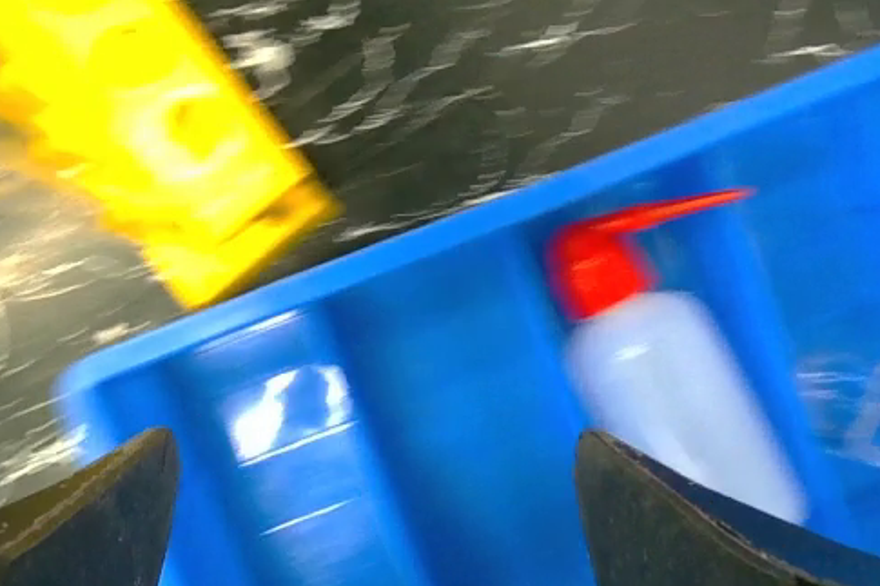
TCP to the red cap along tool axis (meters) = 0.127
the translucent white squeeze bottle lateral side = right
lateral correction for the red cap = right
